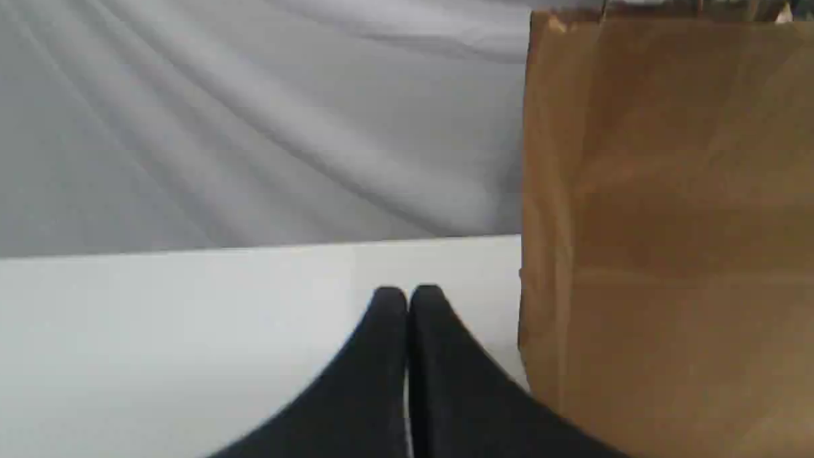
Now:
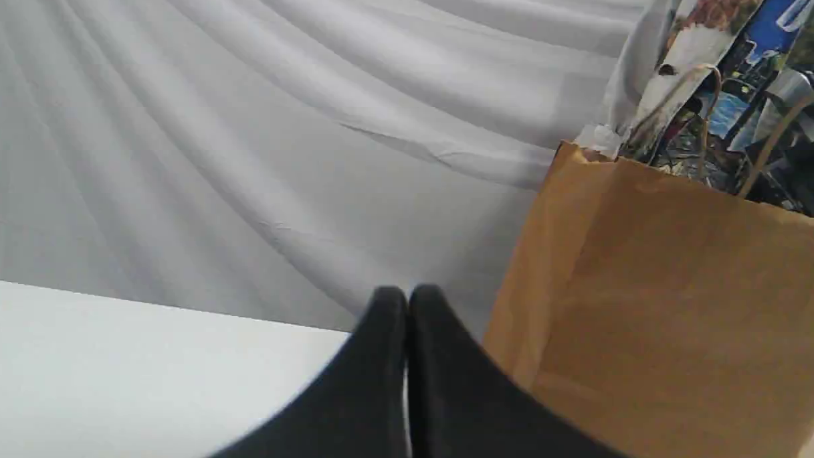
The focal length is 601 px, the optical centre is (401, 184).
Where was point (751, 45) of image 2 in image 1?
out of view
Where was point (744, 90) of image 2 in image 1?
out of view
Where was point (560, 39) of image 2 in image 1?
out of view
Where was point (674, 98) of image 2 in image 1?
out of view
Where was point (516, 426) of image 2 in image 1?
on the gripper
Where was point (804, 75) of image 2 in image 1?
out of view
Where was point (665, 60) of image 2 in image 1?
out of view
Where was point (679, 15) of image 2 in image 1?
out of view
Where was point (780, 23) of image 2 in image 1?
out of view
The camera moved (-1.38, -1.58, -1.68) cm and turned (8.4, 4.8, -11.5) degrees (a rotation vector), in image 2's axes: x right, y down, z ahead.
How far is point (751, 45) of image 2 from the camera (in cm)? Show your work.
Match in image 1: out of view, so can't triangulate
Depth ≈ 81.0 cm
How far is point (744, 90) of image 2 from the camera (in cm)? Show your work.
Match in image 1: out of view, so can't triangulate
Depth ≈ 80.2 cm
